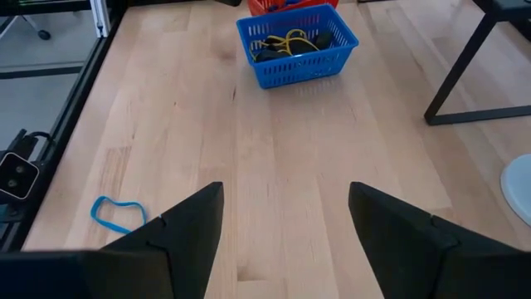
1. What's the move from fingertips to the blue basket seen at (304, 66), per gripper axis? Answer in a sentence.
Seen from the gripper's frame, the fingertips reach the blue basket by moving 45 millimetres right, 30 millimetres up and 299 millimetres forward.
